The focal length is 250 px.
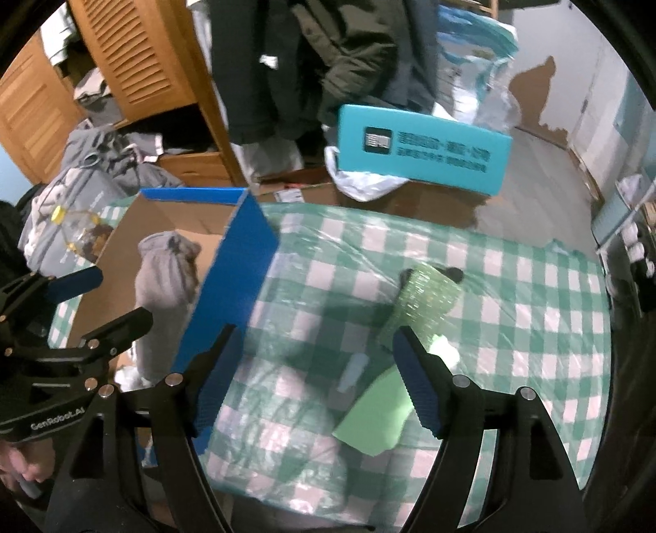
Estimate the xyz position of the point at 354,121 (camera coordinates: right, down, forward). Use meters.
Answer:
(0.067, -0.264, 0.407)

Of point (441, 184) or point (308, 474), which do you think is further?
point (441, 184)

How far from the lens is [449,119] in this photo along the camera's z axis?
14.07 inches

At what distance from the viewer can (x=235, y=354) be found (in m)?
0.11

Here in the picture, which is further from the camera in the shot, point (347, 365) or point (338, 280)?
point (338, 280)

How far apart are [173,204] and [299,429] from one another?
0.35m

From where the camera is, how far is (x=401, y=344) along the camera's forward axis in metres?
0.10

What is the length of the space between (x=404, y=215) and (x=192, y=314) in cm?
52.1

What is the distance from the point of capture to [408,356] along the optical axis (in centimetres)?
9.6

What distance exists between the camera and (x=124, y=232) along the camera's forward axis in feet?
1.01

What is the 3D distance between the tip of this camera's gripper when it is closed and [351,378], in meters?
0.17

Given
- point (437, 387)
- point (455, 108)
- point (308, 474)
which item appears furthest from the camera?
point (455, 108)

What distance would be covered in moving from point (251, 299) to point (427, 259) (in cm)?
23.6

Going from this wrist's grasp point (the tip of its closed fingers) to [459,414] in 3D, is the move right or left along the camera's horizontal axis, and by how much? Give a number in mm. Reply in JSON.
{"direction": "right", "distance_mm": 41}

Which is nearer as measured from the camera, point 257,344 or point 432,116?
point 257,344

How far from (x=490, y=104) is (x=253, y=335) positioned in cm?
58.5

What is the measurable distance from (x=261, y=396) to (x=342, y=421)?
96 mm

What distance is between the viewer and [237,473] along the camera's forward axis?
209 millimetres

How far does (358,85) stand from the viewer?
357 mm

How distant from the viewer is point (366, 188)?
0.47 m

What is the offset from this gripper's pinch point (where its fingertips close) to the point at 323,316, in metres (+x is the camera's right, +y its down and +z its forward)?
(0.006, 0.026, 0.174)

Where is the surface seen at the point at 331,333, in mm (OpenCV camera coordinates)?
(16, 82, 295)

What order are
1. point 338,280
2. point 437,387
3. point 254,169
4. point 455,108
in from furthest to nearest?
1. point 254,169
2. point 455,108
3. point 338,280
4. point 437,387

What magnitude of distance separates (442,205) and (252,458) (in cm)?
59.1

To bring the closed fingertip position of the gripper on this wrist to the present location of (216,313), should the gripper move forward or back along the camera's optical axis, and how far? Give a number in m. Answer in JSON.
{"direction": "forward", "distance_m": 0.104}

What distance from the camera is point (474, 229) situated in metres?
0.75

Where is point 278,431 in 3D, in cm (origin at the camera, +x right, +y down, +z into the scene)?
(-4.5, 18.8, 24.0)
